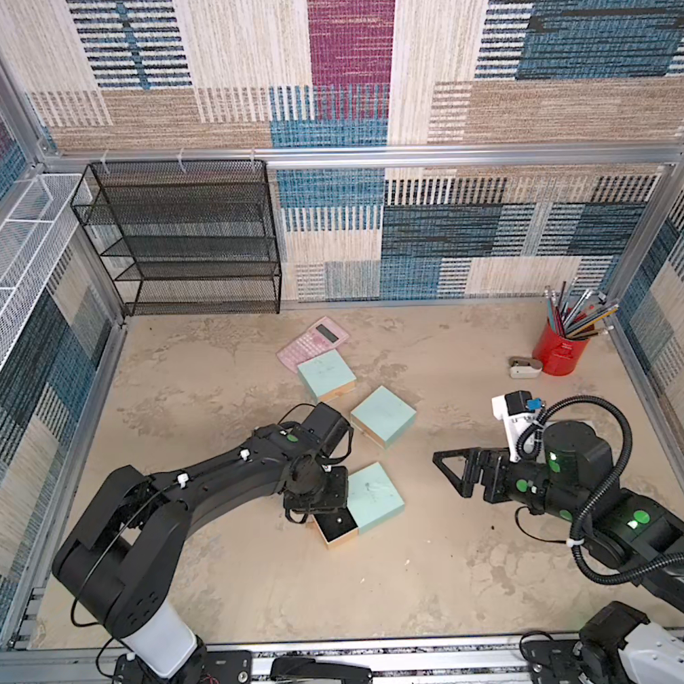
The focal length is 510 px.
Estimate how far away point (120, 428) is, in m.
1.04
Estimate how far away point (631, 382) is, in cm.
108.7
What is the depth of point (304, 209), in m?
1.07
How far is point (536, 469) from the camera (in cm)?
65.2
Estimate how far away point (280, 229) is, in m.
1.11
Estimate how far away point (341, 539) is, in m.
0.85
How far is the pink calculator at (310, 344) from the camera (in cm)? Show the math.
Opposite edges: (282, 363), (338, 326)
Real span ≈ 15.5 cm
Apparent span = √((338 − 282)² + (363 − 326)²) = 67 px
Distance from the camera = focal length × real span ÷ apparent span = 510 × 15.5 ÷ 67 = 118.0 cm
